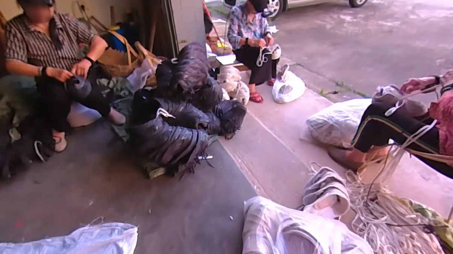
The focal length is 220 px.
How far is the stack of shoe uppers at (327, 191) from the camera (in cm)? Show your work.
Edges: (325, 166), (326, 217)
Physical size ≈ 26.4 cm
Apparent size = √((326 - 325)² + (217 - 166)²) = 51 px
Depth = focal length · physical size / apparent size = 220 · 26.4 / 51 = 113.9 cm
